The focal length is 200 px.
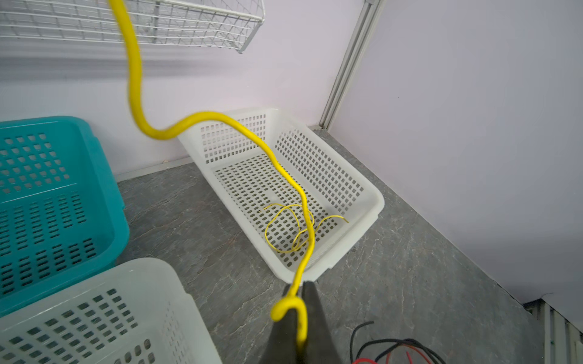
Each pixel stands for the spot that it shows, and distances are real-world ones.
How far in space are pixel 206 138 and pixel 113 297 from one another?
28.5cm

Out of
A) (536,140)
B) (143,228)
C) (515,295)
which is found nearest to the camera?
(143,228)

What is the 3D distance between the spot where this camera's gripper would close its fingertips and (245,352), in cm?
25.1

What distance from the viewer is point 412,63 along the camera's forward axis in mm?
527

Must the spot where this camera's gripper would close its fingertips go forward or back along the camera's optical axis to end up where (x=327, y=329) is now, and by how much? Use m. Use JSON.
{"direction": "back", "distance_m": 0.032}

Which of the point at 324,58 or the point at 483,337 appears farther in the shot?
the point at 324,58

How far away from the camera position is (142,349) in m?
0.245

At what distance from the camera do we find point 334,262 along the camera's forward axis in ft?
0.918

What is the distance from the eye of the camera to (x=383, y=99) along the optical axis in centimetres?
60.4

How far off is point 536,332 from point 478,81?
50.3 centimetres

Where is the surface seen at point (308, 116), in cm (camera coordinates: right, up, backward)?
(4.8, 20.2, -71.1)

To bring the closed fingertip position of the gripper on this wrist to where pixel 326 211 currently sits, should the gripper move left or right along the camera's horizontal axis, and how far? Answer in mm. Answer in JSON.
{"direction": "right", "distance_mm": 73}

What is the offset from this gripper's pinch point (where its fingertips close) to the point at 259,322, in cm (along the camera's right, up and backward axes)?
(-5.2, -14.5, -20.5)

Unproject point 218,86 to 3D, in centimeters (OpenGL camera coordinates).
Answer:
(-16.5, 18.6, -44.0)

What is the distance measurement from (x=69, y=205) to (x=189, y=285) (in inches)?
9.17

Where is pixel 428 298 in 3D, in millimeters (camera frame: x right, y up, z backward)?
(260, -218, -400)

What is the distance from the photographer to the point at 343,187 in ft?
1.463

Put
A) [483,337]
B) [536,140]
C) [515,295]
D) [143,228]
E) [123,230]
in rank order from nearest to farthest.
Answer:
[123,230]
[143,228]
[483,337]
[536,140]
[515,295]

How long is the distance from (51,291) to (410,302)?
49.5cm

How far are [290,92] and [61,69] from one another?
1.444 ft

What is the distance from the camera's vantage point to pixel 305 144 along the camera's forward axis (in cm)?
48.9

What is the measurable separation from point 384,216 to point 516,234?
0.953 feet

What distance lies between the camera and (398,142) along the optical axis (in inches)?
23.94

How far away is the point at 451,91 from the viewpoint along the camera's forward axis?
0.486m

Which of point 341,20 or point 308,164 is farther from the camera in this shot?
point 341,20

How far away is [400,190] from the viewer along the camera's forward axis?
639 millimetres

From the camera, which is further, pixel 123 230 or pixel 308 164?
pixel 308 164
